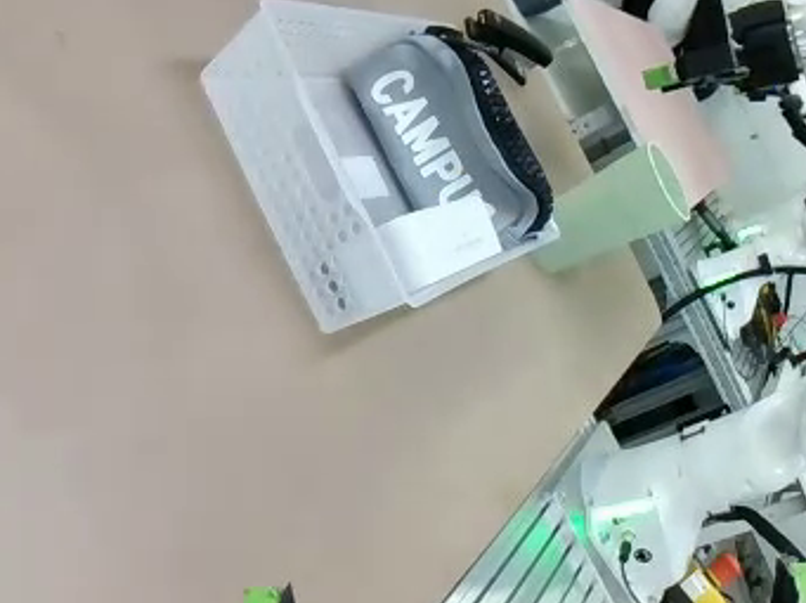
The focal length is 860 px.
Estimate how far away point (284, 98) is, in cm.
49.6
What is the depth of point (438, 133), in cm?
69.6
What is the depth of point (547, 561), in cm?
93.1
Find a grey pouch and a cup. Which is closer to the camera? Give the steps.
Grey pouch: at (447, 131), depth ≈ 69.7 cm
Cup: at (629, 202), depth ≈ 79.9 cm
Comparison: 69.7 < 79.9
Answer: grey pouch
